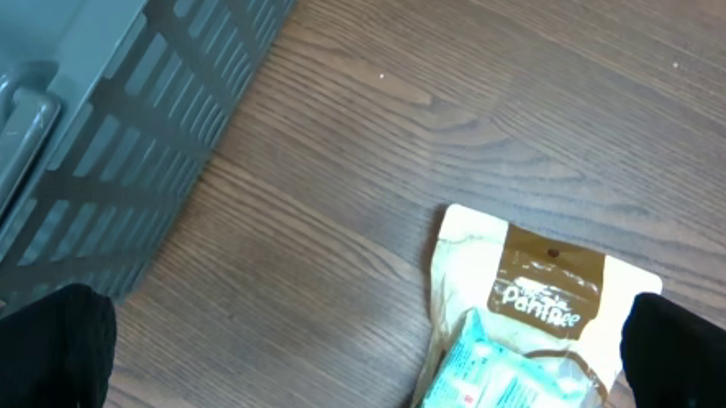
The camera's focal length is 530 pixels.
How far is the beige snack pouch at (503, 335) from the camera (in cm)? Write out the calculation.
Actual size ≈ 12.8 cm
Opposite edges: (431, 311), (616, 373)
Size in pixels = sqrt((616 - 431)^2 + (373 - 311)^2) = 195 px
Distance from the camera = focal length * actual size / size in pixels = 530 * 12.8 / 195 = 34.8 cm
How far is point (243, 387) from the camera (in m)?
0.379
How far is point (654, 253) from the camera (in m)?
0.400
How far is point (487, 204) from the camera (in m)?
0.406
